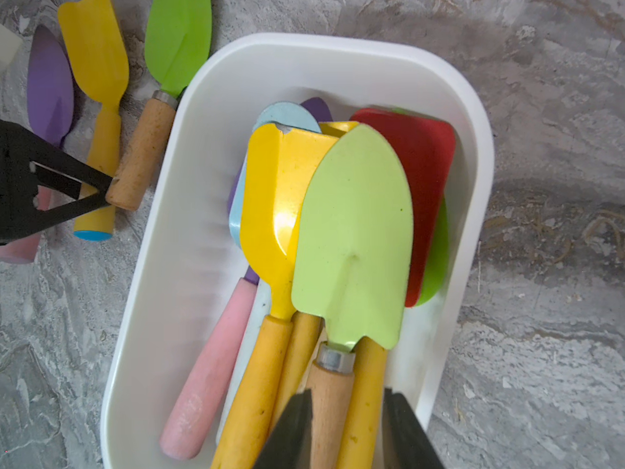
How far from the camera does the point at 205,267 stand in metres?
0.220

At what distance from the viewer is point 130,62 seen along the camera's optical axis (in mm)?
313

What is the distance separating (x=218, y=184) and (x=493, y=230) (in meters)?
0.164

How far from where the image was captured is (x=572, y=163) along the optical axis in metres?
0.156

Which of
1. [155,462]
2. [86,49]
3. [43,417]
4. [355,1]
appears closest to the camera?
[155,462]

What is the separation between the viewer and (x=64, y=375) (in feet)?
1.070

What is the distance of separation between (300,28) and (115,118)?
0.182 meters

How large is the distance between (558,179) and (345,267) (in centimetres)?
12.0

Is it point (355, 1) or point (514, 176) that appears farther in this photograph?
point (355, 1)

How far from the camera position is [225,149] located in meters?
0.207

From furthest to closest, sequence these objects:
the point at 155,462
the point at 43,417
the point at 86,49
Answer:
the point at 43,417, the point at 86,49, the point at 155,462

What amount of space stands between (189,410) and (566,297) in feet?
0.701

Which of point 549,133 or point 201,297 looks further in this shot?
point 201,297

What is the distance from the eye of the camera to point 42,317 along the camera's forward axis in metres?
0.346

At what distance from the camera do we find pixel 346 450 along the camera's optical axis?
0.529ft

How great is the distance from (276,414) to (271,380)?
1.6 cm

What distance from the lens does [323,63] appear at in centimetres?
16.3

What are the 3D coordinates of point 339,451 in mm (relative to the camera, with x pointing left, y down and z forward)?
(-14, 96, 160)

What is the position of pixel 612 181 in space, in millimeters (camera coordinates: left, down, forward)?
(-150, -24, 148)

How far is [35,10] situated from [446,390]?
523 mm

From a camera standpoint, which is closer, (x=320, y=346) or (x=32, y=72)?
(x=320, y=346)

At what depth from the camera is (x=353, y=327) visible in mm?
160

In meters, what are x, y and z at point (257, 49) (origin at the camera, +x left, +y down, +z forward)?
(0.027, -0.089, 0.172)
